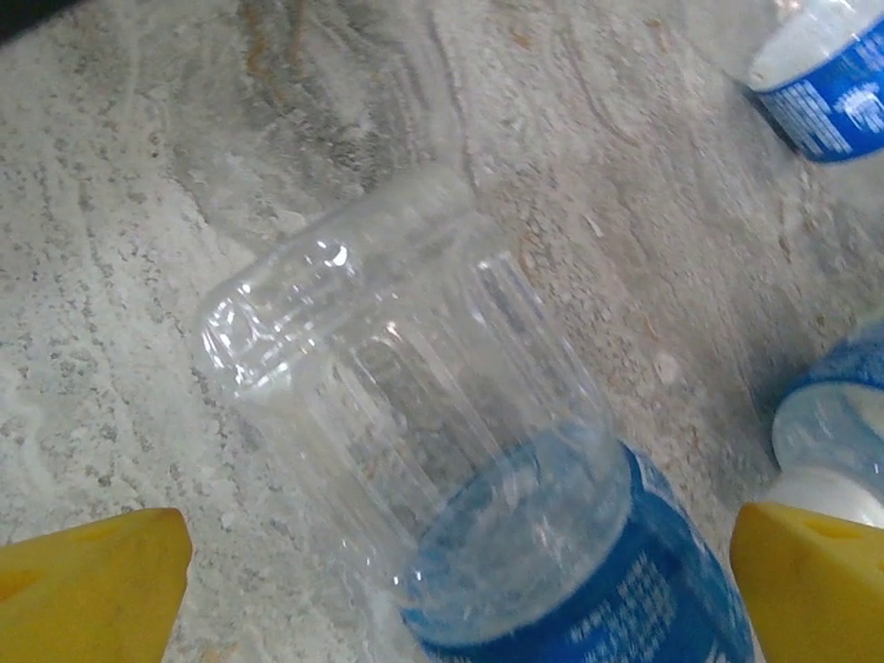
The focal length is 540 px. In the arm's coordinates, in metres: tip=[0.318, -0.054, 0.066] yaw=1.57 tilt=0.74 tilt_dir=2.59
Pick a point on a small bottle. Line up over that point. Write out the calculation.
Small bottle: at (830, 417)
Where the gripper would land: (371, 499)
Gap right in the picture ≈ 0.131 m
Gap up in the picture ≈ 0.020 m
Picture right, in the arm's axes = (cos(yaw), sin(yaw)) = (cos(1.57), sin(1.57)) = (0.001, 1.000)
Picture up, in the arm's axes = (-sin(yaw), cos(yaw)) = (-1.000, 0.001)
Move = gap right * picture right + gap up * picture up = 0.131 * (0.001, 1.000) + 0.020 * (-1.000, 0.001) = (-0.020, 0.131) m
Target = tip + move = (0.318, -0.054) + (-0.020, 0.131) = (0.298, 0.077) m
Distance to move = sqrt((-0.020)^2 + 0.131^2) = 0.133 m
Lined up before moving (within 0.02 m)? 0.133 >= 0.02, so no
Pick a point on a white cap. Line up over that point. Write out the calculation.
White cap: at (823, 491)
Where the gripper would land: (371, 499)
Gap right in the picture ≈ 0.117 m
Gap up in the picture ≈ 0.000 m
Picture right, in the arm's axes = (cos(yaw), sin(yaw)) = (cos(1.57), sin(1.57)) = (0.001, 1.000)
Picture up, in the arm's axes = (-sin(yaw), cos(yaw)) = (-1.000, 0.001)
Move = gap right * picture right + gap up * picture up = 0.117 * (0.001, 1.000) + 0.000 * (-1.000, 0.001) = (0.000, 0.117) m
Target = tip + move = (0.318, -0.054) + (0.000, 0.117) = (0.318, 0.063) m
Distance to move = sqrt(0.000^2 + 0.117^2) = 0.117 m
Lined up before moving (within 0.02 m)? 0.117 >= 0.02, so no
